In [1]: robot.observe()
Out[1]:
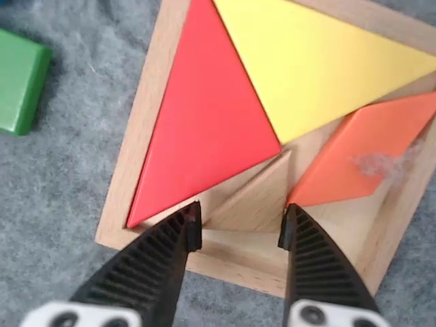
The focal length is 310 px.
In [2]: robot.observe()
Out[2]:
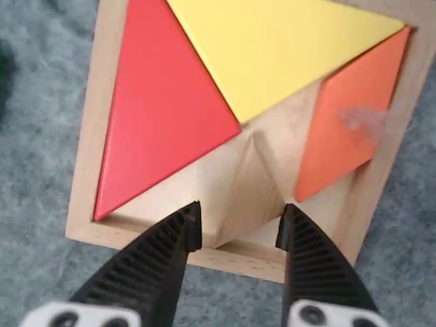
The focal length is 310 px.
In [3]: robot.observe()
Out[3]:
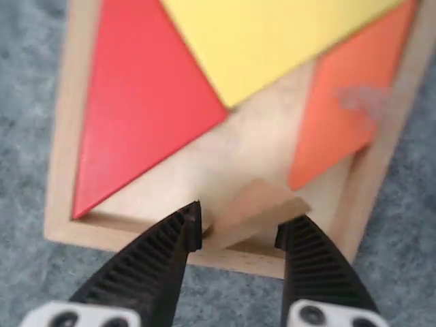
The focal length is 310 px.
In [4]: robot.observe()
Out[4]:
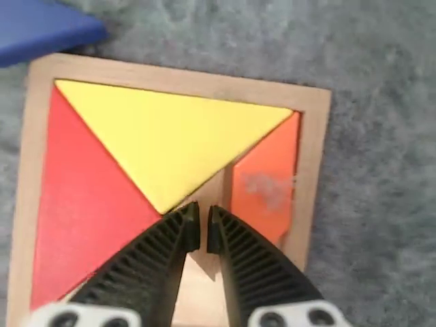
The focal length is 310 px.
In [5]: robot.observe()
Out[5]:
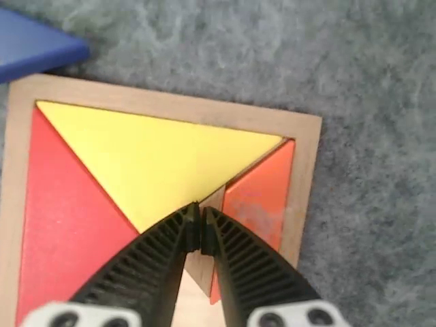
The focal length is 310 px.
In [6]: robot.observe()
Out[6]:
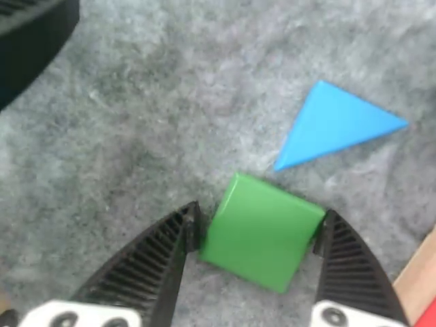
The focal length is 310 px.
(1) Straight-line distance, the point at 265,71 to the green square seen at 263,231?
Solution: 61 millimeters.
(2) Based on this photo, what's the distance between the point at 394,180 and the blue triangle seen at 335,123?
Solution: 33 millimeters.
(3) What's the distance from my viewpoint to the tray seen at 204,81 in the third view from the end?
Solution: 128 millimeters.
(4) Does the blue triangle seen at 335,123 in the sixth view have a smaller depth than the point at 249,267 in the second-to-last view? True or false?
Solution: False.
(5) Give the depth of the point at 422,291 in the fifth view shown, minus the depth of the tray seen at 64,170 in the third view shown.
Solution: 26 millimeters.
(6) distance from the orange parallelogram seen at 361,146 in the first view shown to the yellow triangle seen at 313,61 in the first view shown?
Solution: 39 millimeters.
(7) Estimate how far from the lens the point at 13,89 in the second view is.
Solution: 124 millimeters.
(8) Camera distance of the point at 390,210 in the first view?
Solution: 130 millimeters.
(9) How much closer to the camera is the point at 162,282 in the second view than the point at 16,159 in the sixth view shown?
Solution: 46 millimeters.
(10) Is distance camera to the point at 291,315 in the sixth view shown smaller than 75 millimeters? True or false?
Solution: False.
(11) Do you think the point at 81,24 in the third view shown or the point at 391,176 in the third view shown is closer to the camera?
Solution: The point at 81,24 in the third view shown.
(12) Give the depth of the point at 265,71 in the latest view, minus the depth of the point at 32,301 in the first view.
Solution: -24 millimeters.
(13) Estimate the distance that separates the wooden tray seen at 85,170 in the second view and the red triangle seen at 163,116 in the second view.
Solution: 38 millimeters.
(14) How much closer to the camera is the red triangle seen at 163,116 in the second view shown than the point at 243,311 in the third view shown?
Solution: 20 millimeters.
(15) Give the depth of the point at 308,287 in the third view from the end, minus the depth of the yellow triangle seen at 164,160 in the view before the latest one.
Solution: -41 millimeters.
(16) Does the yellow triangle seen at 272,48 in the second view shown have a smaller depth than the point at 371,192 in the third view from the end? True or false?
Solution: True.
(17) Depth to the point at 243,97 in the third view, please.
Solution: 107 millimeters.
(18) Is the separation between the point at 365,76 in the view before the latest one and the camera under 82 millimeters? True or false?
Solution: False.
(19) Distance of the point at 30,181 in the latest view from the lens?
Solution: 132 millimeters.
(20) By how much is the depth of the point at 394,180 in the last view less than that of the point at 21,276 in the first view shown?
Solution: 23 millimeters.
